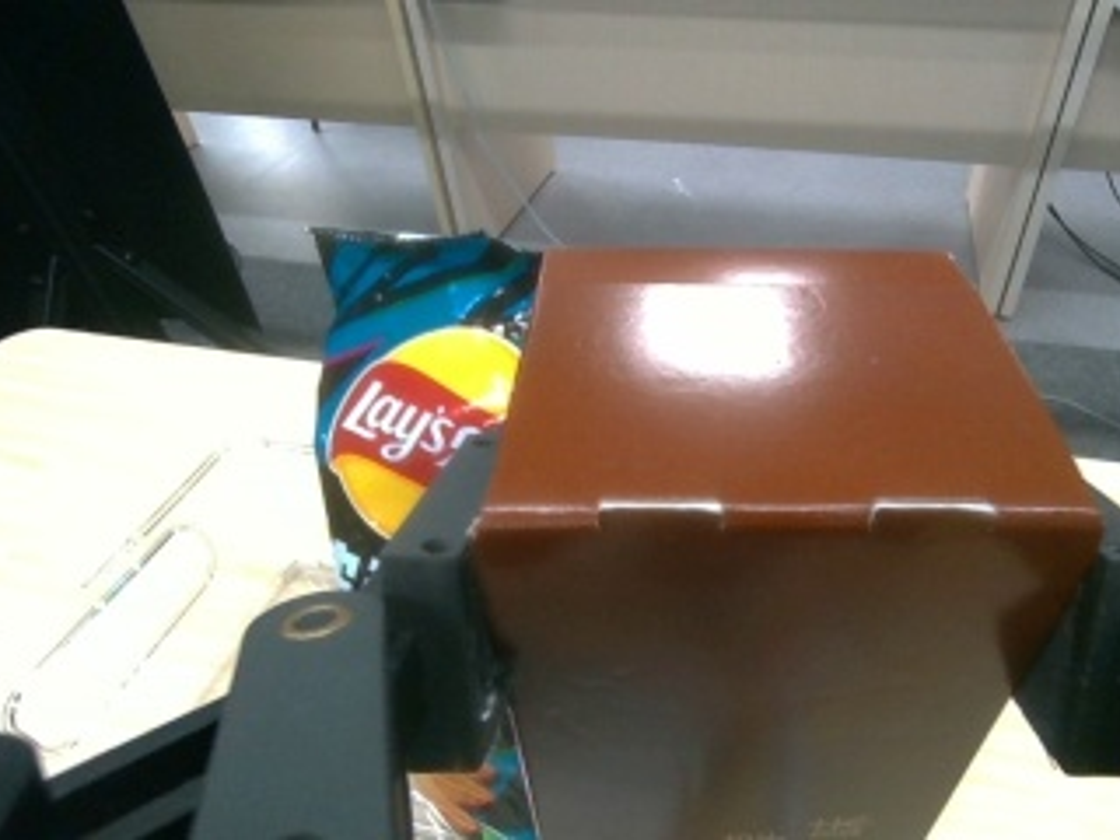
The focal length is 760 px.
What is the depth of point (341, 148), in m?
2.189
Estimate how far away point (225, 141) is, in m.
2.247
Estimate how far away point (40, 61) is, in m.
1.043
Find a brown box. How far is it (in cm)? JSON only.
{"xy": [789, 530], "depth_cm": 6.5}
